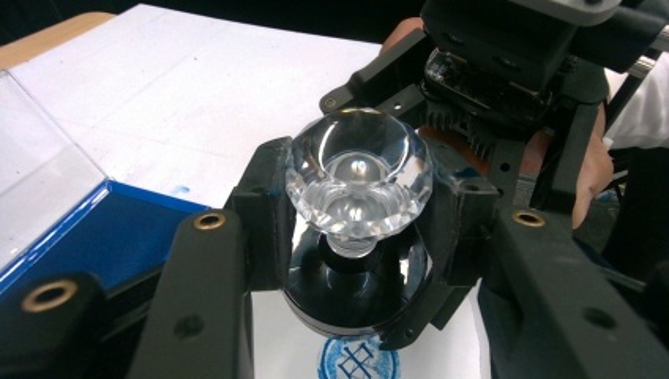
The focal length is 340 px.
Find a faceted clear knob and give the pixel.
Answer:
(358, 182)

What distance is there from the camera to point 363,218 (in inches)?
3.00

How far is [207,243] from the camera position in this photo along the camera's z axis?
67 millimetres

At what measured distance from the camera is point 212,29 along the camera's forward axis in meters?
0.475

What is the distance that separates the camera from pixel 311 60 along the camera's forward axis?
1.404 ft

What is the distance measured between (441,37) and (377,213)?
2.88 inches

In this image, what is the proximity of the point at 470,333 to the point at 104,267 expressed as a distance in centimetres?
21.6

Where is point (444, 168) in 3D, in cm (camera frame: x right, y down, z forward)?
(2.7, -0.5, 8.4)

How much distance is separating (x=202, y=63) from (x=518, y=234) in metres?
0.421

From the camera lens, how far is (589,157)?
131mm

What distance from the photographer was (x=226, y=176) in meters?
0.277

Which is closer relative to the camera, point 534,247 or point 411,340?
point 534,247

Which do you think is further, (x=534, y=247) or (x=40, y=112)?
(x=40, y=112)

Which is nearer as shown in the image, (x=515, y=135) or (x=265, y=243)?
(x=265, y=243)

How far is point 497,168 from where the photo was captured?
0.407 ft

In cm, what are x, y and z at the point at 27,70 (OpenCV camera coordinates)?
(-33.3, -13.0, 36.9)

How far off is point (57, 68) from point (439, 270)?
467 mm

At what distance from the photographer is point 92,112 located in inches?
12.75
